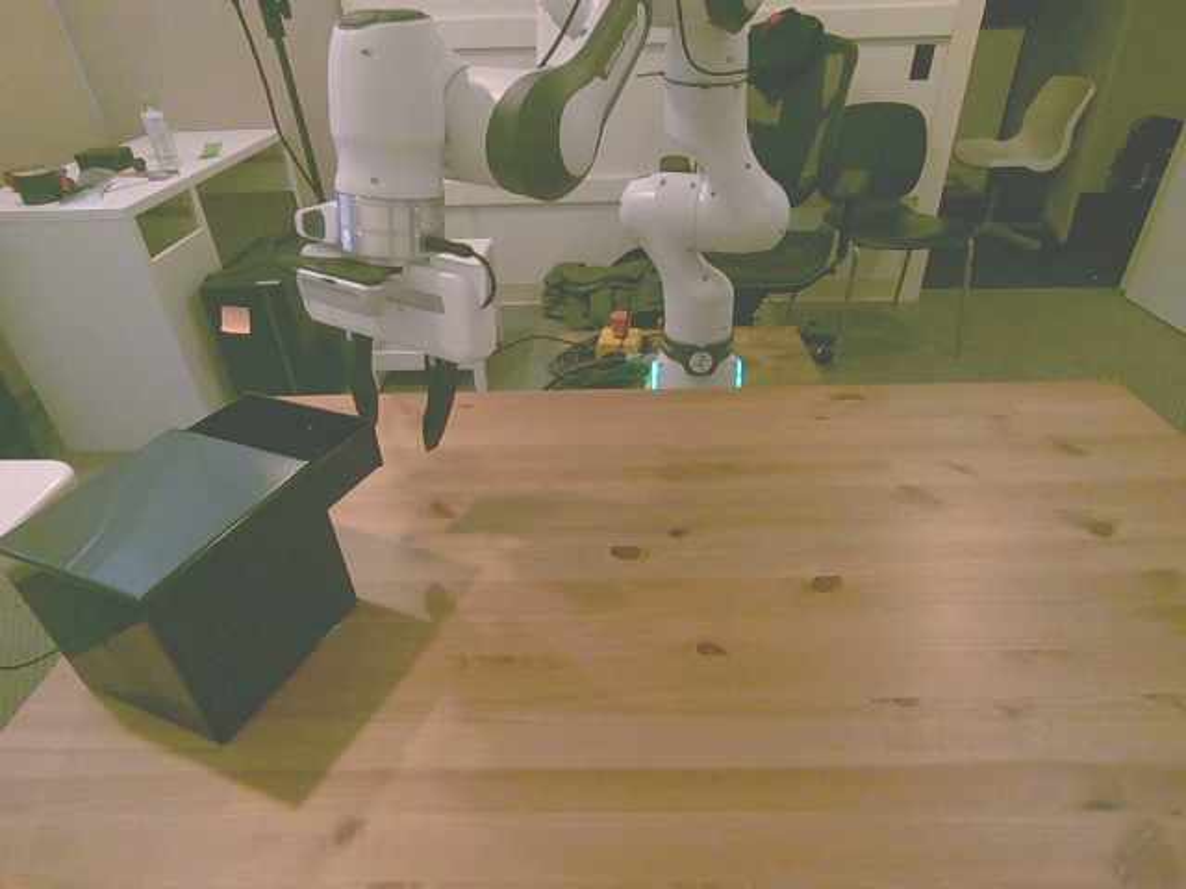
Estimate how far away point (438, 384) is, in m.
0.624
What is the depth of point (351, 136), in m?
0.537
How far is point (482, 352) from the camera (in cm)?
59.7
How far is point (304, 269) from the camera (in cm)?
64.3
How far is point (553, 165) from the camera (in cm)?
56.6
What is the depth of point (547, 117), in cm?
54.8
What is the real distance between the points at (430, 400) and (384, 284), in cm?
10.6
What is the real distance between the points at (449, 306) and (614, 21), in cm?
28.2
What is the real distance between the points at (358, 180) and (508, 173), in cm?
11.6
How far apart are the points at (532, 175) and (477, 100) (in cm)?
7.3
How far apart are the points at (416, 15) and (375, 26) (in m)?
0.032
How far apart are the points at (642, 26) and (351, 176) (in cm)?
30.6
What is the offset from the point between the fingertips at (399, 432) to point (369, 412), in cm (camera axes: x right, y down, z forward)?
-3.3, -2.0, 1.5
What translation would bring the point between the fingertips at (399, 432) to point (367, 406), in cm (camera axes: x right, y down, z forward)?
-3.3, -2.5, 1.0
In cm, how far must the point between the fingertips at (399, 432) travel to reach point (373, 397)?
4.7
